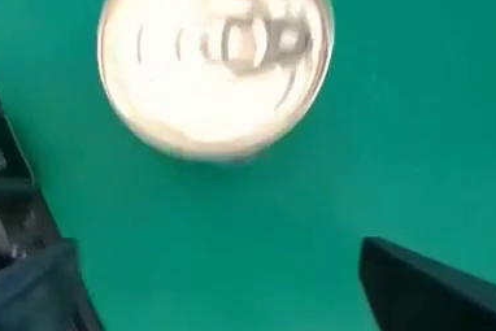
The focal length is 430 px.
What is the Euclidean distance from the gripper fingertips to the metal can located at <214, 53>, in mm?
89mm.
